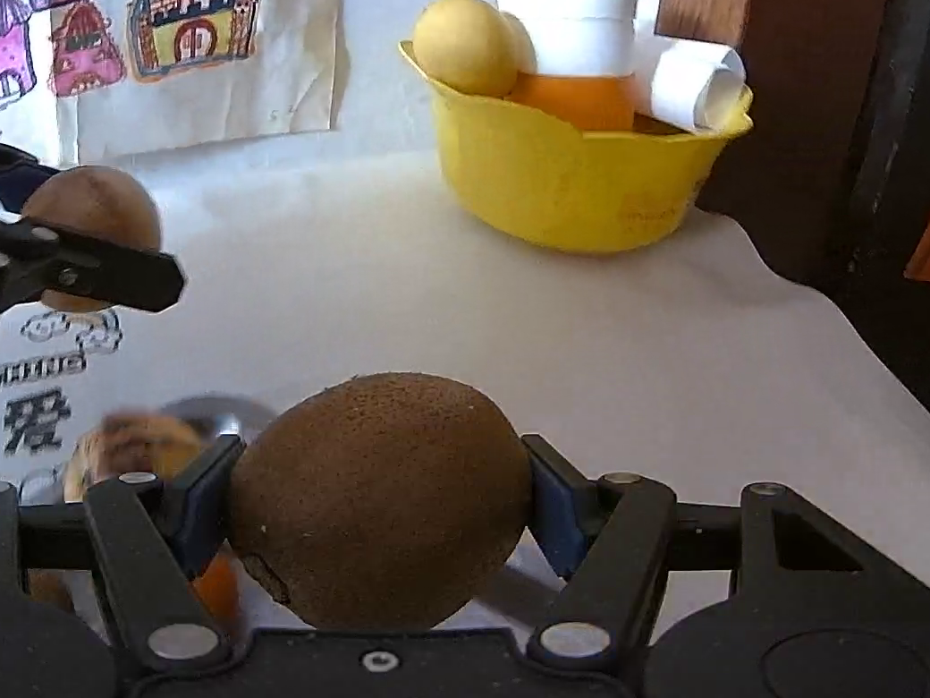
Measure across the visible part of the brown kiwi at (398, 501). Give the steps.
Physical size ~ 5.2 cm
Endpoints: (229, 501), (529, 501)
Apparent size = 529 - 229 = 300 px
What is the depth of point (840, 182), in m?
0.509
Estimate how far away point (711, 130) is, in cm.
34.6
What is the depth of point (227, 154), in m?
0.440
